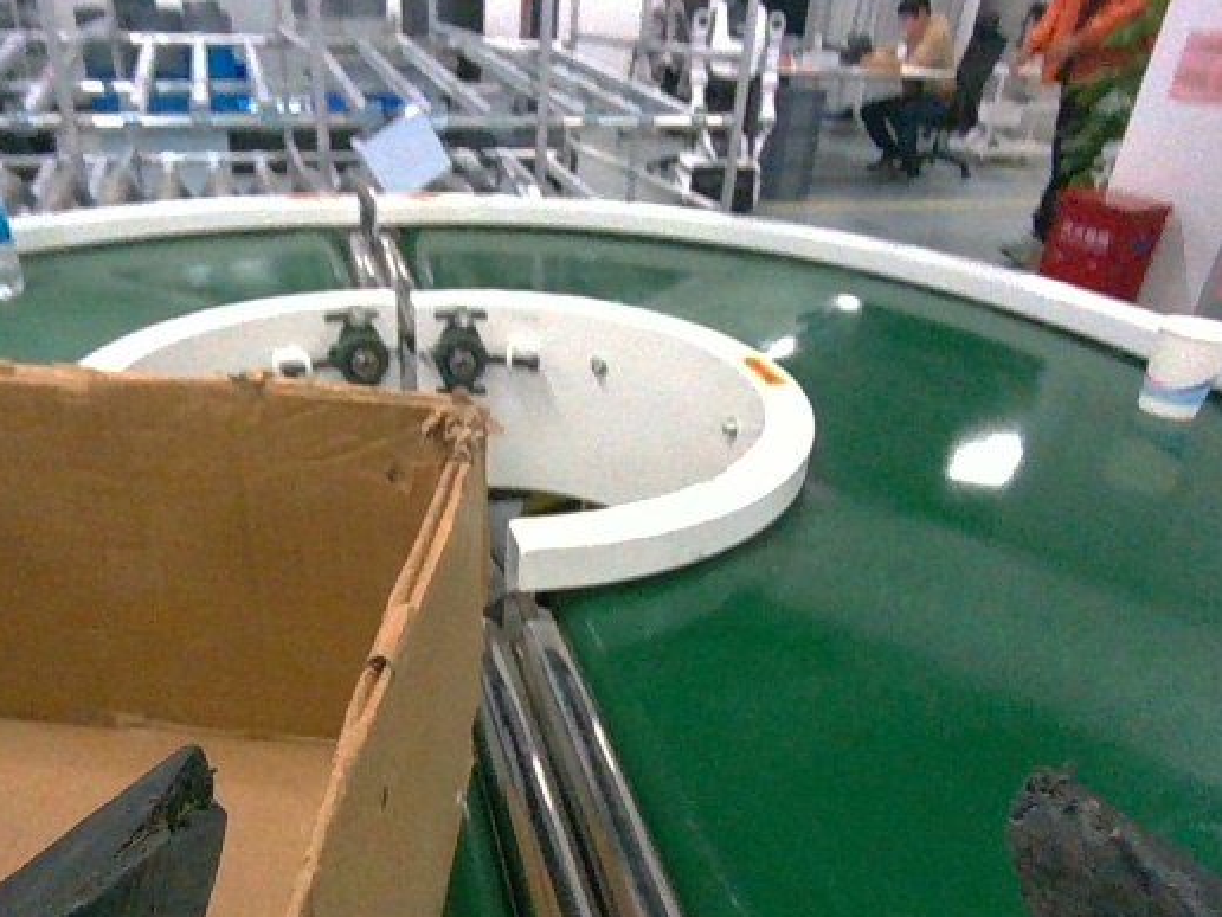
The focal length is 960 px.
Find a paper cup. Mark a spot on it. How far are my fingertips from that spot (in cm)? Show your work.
Where the fingertips would meet: at (608, 783), depth ≈ 10.1 cm
Paper cup: at (1178, 366), depth ≈ 91.6 cm
Forward = object depth − fingertip depth = 91.6 − 10.1 = 81.5 cm
Right of the fingertips ≈ 62.6 cm
Down from the fingertips ≈ -21.9 cm
Total distance = √(forward² + right² + down²) = √(81.5² + 62.6² + (-21.9)²) = 105.1 cm
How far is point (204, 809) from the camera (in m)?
0.095
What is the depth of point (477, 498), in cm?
36.2
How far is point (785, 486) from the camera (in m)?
0.711
